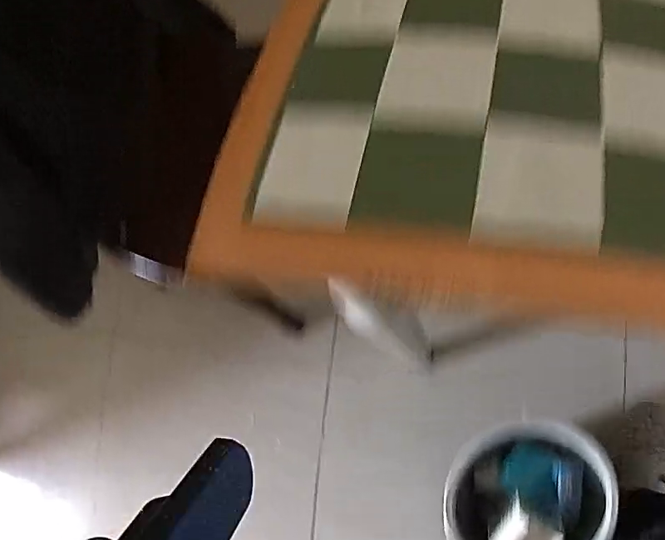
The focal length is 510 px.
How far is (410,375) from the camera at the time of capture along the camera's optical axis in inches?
39.10

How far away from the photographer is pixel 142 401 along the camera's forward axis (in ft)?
3.759

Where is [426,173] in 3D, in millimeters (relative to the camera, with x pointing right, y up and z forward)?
(56, 59, 303)

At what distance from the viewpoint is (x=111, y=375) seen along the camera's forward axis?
1.195 meters

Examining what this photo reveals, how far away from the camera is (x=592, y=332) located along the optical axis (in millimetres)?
915

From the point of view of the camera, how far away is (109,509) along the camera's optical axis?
1.085m

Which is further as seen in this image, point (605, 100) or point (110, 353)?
point (110, 353)

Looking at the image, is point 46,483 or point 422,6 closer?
point 422,6

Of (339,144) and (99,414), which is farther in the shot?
(99,414)

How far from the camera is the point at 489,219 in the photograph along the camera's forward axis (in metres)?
0.281

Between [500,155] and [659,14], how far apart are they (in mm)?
198

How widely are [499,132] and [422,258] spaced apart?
0.318ft

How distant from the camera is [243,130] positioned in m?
0.355

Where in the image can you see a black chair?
(12, 86)

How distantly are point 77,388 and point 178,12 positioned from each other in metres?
0.939

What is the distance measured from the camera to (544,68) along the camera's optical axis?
308 millimetres

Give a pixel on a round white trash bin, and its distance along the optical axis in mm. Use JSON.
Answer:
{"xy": [529, 507], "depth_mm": 634}

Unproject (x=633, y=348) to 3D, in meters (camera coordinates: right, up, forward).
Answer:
(0.595, -0.156, 0.879)

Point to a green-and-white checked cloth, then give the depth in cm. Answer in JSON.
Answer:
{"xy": [621, 62], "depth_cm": 29.5}

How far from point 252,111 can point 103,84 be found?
0.521m
